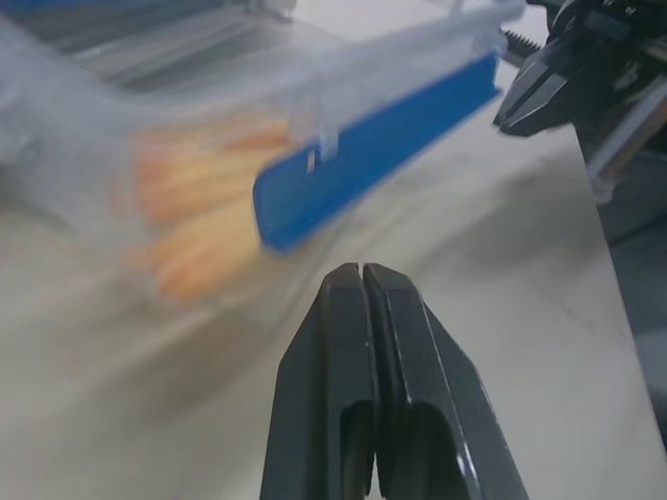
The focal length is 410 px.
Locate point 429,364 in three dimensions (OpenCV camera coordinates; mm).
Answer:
(15, 17, 63)

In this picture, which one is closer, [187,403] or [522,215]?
[187,403]

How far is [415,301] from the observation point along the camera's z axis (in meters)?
0.074

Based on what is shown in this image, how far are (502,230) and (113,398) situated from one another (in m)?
0.199

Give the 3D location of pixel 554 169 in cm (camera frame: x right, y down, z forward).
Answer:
(15.0, -5.6, 27.7)

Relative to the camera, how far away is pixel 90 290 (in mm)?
151

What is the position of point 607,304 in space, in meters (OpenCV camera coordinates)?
(0.139, 0.027, 0.206)

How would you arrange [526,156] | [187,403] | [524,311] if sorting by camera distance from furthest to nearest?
1. [526,156]
2. [524,311]
3. [187,403]

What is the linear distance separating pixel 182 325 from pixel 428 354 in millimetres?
109

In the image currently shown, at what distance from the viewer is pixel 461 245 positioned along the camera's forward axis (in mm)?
212

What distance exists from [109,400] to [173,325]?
0.031 metres

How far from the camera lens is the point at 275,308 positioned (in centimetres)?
15.9

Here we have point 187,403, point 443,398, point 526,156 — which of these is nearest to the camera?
point 443,398

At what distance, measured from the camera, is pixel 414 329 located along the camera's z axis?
68 millimetres

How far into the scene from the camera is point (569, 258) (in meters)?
0.224

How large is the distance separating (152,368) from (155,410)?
0.048 feet

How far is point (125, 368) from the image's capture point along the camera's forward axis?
135mm

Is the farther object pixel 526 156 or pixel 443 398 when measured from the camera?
pixel 526 156

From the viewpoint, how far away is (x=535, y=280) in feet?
0.676

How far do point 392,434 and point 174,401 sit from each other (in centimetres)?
9.6

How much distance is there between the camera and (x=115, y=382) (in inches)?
5.18

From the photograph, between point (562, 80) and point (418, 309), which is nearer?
point (418, 309)
